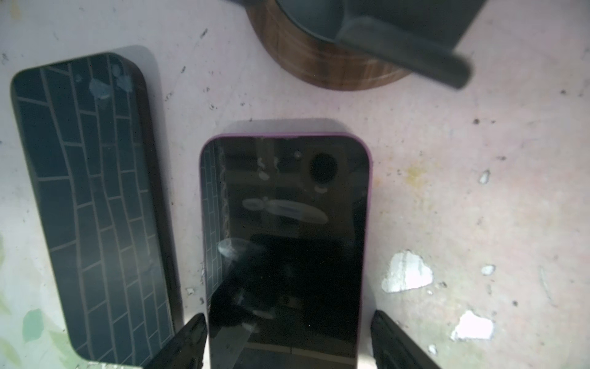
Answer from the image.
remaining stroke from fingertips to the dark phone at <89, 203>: 3.3 centimeters.
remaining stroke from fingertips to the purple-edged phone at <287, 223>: 1.2 centimeters.
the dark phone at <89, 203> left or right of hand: Left.
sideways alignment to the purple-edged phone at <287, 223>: Right 0.1 centimeters.
